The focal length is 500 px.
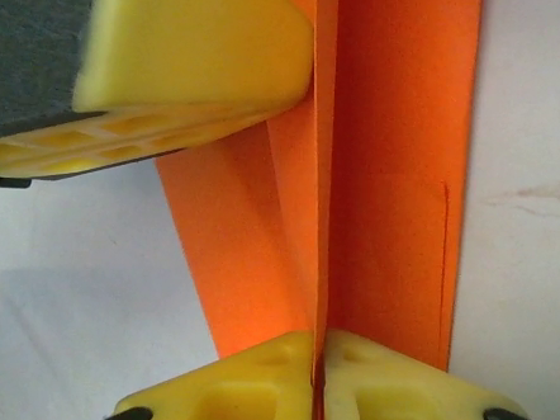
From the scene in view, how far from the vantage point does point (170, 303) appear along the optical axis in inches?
5.91

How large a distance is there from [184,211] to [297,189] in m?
0.044

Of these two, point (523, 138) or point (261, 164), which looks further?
point (261, 164)

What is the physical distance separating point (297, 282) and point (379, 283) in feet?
0.067

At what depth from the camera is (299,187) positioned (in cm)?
10.5

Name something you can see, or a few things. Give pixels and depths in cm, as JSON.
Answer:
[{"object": "paper", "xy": [403, 64], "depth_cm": 9.0}]

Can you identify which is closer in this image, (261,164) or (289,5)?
(289,5)

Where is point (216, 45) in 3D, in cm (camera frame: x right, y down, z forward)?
(-1.0, -2.5, 7.5)

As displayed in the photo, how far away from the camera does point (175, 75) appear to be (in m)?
0.071

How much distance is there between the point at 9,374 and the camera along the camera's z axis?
0.251 m

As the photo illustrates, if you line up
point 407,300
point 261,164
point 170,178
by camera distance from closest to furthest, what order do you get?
1. point 407,300
2. point 261,164
3. point 170,178

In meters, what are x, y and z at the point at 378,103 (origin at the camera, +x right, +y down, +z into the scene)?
(0.019, -0.020, 0.093)

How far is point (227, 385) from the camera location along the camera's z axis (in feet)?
0.242

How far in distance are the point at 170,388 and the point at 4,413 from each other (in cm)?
22.6

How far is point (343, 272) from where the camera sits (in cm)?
9.9

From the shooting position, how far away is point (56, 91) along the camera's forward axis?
65 millimetres

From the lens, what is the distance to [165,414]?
0.066 metres

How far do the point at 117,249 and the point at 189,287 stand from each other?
0.153 ft
